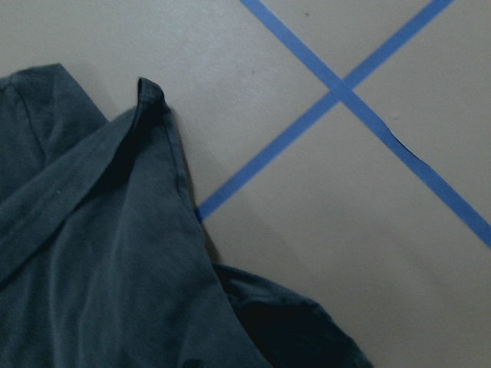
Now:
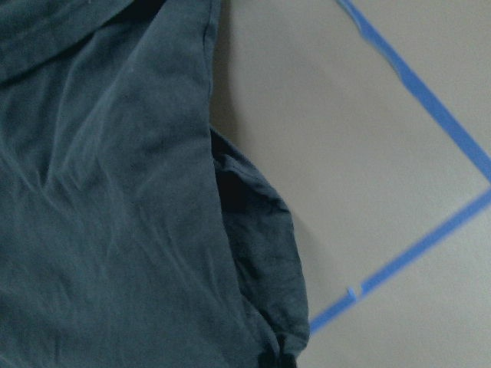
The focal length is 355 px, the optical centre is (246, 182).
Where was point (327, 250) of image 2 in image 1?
out of view
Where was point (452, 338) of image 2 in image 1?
out of view
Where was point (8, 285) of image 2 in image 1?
out of view
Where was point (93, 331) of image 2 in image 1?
out of view
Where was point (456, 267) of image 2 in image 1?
out of view
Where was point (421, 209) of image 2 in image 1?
out of view
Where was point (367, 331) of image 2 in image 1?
out of view
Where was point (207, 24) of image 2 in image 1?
moved
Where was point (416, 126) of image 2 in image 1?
out of view
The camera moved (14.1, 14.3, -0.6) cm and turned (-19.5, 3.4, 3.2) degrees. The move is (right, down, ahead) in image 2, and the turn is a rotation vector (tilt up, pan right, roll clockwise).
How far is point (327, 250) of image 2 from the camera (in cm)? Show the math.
Same point in image 1: out of view, so can't triangulate
Estimated depth ≈ 26.1 cm
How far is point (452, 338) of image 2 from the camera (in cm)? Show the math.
Same point in image 1: out of view, so can't triangulate
Estimated depth ≈ 26.4 cm
